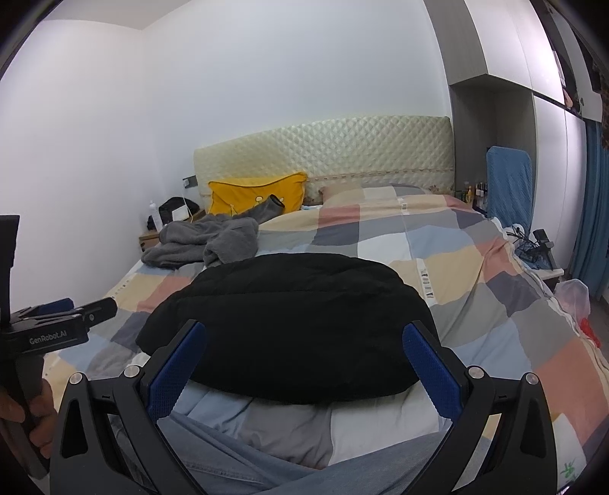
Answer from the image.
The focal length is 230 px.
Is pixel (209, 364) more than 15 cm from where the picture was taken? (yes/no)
Yes.
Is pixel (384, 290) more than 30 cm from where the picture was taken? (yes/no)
Yes.
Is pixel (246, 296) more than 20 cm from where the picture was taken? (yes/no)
Yes.
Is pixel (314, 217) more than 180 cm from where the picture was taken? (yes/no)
No.
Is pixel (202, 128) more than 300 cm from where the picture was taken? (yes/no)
No.
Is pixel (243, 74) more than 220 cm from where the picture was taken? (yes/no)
No.
